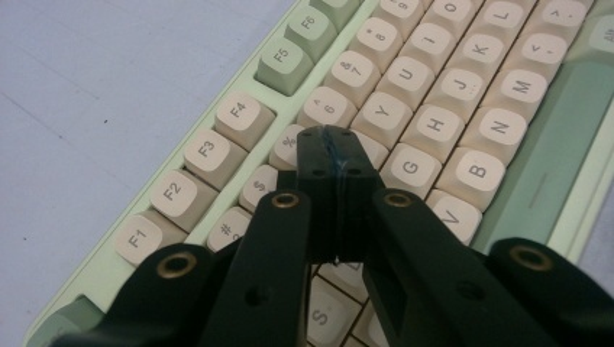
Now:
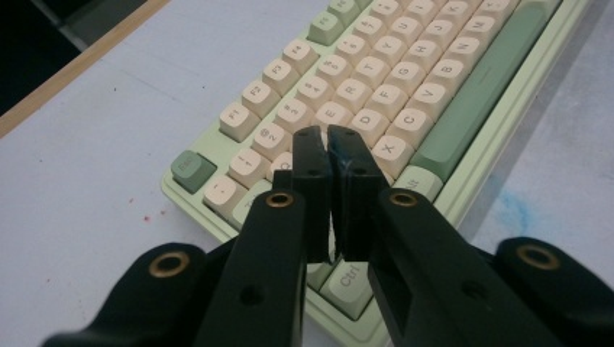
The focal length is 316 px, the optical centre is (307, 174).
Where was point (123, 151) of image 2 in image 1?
out of view
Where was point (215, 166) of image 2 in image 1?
hidden
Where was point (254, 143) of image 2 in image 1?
hidden
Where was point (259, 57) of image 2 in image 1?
[188, 75]
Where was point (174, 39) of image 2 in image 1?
[59, 28]
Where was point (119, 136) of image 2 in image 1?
out of view
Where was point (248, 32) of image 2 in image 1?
[170, 28]
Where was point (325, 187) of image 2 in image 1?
on the gripper
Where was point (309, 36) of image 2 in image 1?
[258, 76]
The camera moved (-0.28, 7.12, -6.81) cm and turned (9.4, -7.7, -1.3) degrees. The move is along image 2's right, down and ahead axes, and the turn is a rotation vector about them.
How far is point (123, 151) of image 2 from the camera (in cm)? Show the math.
Match in image 1: out of view, so can't triangulate
Estimated depth ≈ 24.8 cm
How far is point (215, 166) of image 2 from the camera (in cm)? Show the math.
Match in image 1: hidden, so can't triangulate
Estimated depth ≈ 17.2 cm
